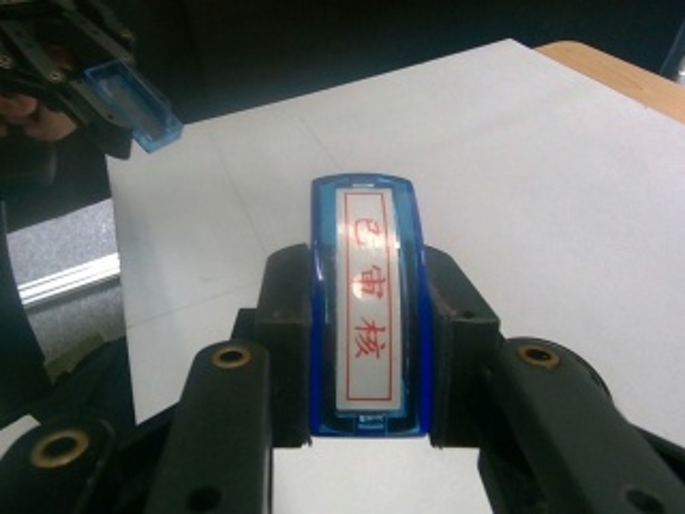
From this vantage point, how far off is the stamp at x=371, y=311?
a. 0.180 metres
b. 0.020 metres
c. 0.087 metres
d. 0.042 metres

c. 0.087 metres

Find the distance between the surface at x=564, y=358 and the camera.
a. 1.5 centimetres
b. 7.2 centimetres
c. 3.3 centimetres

b. 7.2 centimetres

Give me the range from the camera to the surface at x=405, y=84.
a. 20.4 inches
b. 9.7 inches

a. 20.4 inches

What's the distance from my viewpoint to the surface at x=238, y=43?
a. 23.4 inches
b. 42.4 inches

b. 42.4 inches

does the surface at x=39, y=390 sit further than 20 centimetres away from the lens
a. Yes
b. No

a. Yes

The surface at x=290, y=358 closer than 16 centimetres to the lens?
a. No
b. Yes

b. Yes

